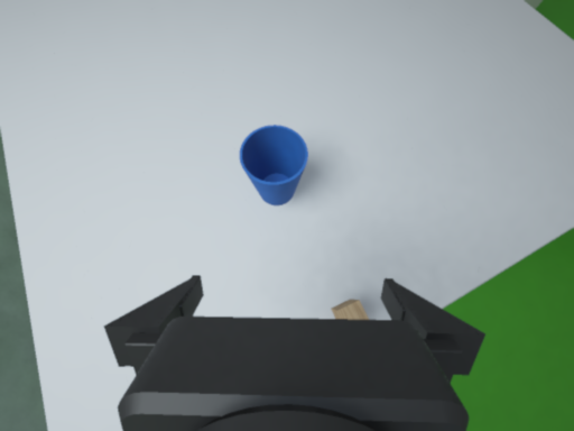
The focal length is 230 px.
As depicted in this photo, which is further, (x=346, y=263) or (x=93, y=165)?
(x=93, y=165)

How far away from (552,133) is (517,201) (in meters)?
0.15

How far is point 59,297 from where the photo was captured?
11.89 inches

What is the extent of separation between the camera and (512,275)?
1.22 m

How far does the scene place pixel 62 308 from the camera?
0.978 feet

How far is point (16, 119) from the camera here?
389 mm

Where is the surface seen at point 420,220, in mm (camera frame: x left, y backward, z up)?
(-194, -336, -7)

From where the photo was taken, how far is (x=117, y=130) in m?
0.38

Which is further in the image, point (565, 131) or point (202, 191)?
point (565, 131)

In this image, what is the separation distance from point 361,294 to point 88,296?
1.172 ft

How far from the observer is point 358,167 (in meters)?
0.36

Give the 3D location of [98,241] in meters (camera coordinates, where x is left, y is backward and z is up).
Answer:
(0.265, -0.325, -0.037)

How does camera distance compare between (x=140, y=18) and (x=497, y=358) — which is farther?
(x=497, y=358)

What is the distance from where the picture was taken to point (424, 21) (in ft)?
1.53

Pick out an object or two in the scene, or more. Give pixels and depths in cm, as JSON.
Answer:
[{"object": "block", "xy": [350, 310], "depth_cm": 26.1}, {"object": "cup", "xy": [274, 162], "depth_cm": 33.0}]

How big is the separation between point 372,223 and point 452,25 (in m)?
0.46

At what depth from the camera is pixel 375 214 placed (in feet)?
1.11

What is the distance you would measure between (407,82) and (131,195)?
500mm
